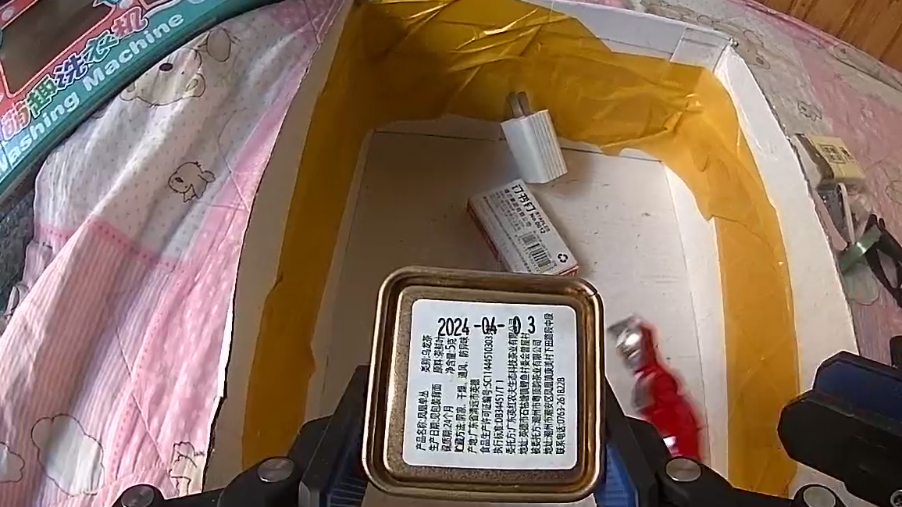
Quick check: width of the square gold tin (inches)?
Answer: Looks like 1.8 in.
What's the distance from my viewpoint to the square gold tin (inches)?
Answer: It's roughly 3.9 in from the lens.
